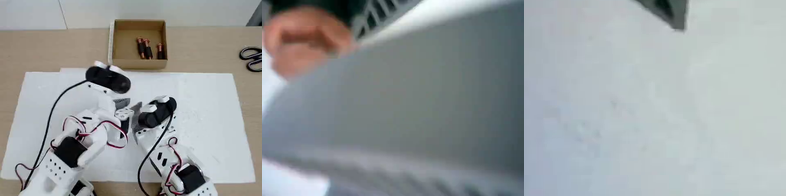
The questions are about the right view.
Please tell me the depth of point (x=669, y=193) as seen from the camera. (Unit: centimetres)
roughly 26.8 cm
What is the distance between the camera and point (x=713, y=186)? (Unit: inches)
roughly 10.7 in
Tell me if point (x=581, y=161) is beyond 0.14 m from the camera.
yep
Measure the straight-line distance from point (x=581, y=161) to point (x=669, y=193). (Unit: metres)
roughly 0.062 m
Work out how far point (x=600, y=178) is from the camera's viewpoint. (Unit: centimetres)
roughly 26.8 cm
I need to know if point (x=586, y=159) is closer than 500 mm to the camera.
yep
